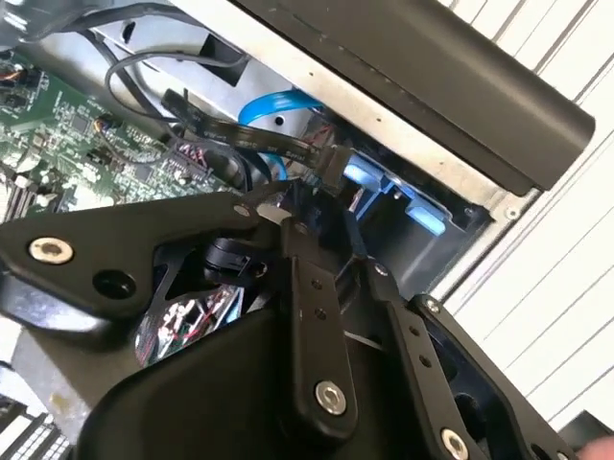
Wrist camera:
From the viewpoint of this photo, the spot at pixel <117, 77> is 29.6cm away.
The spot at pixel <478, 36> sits 13.1cm from the camera.
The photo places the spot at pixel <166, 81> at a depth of 29.5cm.
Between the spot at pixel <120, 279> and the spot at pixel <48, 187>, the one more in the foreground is the spot at pixel <120, 279>.
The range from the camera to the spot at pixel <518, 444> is 7.8cm.
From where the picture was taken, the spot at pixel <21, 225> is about 6.9cm away.
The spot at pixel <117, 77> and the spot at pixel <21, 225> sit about 27.4cm from each other.
